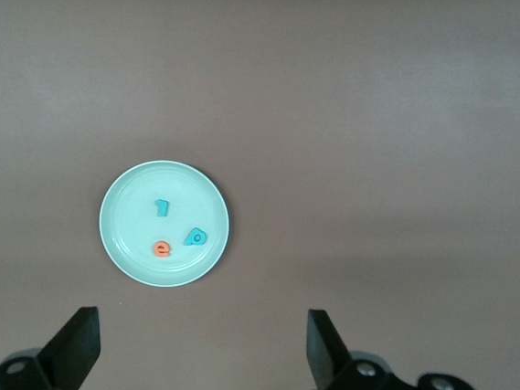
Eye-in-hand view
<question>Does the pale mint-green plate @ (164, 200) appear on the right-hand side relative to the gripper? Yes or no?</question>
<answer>no</answer>
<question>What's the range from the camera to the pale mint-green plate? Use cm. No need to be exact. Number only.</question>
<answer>55</answer>
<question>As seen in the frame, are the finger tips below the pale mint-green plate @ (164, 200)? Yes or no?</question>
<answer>yes</answer>
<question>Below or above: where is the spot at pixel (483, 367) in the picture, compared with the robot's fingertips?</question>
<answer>below</answer>
